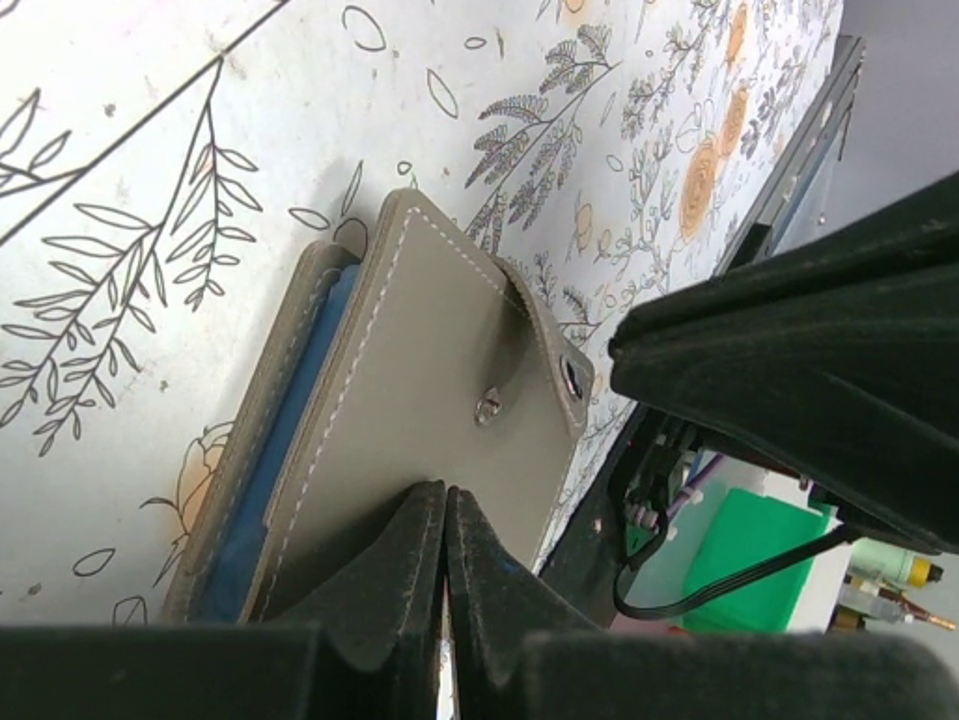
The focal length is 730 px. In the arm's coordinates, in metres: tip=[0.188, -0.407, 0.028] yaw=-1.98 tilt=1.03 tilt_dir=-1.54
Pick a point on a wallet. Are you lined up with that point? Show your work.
Wallet: pixel (441, 373)
Where the gripper would land, going straight down: (380, 477)
Offset right in the image ≈ 0.001 m
Offset up in the image ≈ 0.029 m
Image right, in the arm's axes = (cos(yaw), sin(yaw)) = (cos(-1.98), sin(-1.98)) = (-0.398, -0.917)
Image up, in the arm's axes = (-sin(yaw), cos(yaw)) = (0.917, -0.398)
Move = offset right · image right + offset up · image up = 0.001 · (-0.398, -0.917) + 0.029 · (0.917, -0.398) = (0.026, -0.012) m
Goal = tip + move = (0.188, -0.407) + (0.026, -0.012) = (0.214, -0.419) m
Distance to move = √(0.026² + (-0.012)²) = 0.029 m
Lined up (within 0.02 m)? 0.029 ≥ 0.02, so no
